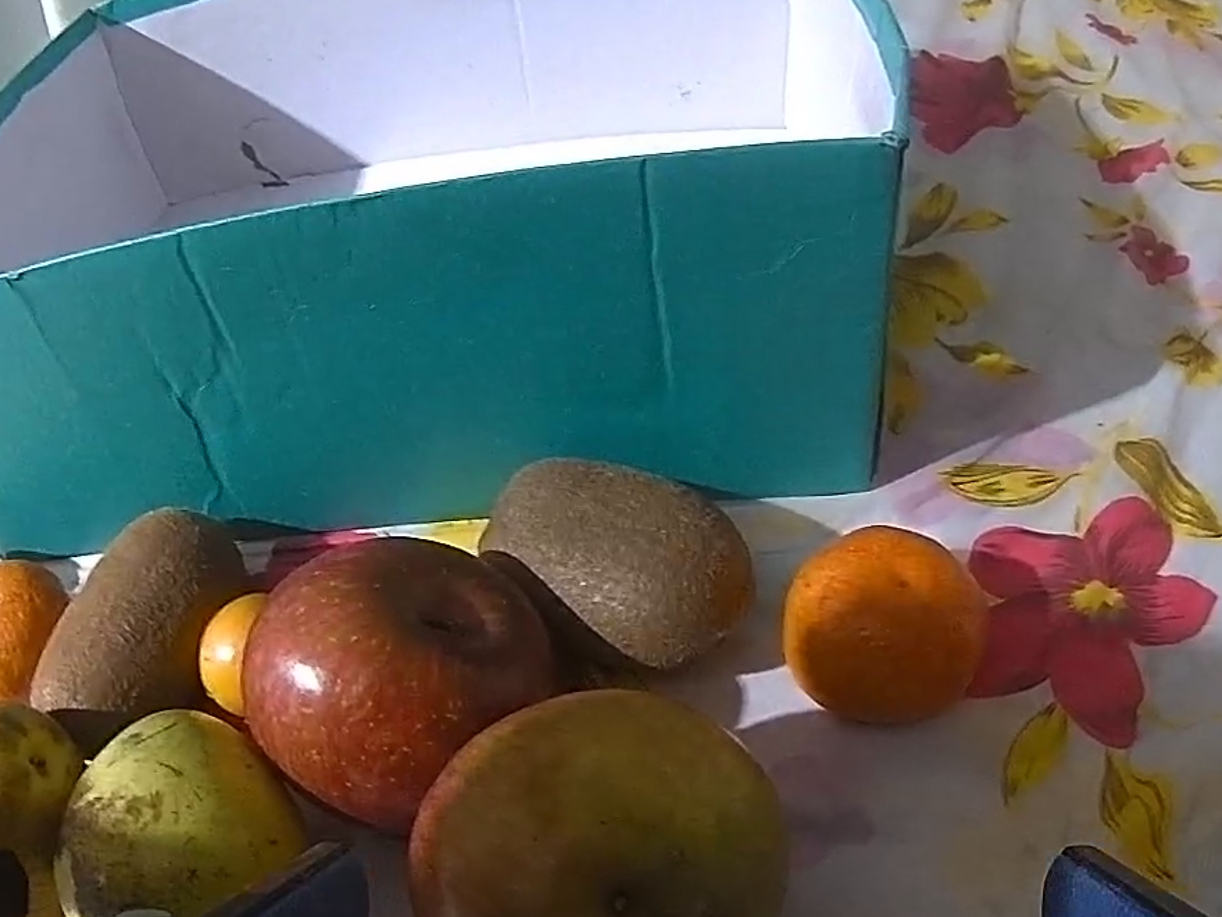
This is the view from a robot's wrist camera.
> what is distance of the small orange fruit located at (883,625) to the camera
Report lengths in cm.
Approximately 21.7 centimetres
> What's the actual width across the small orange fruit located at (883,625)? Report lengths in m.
Approximately 0.044 metres
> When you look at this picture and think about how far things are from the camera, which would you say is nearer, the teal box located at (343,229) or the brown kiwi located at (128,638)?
The teal box
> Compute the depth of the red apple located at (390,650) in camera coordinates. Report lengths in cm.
Approximately 18.8 centimetres
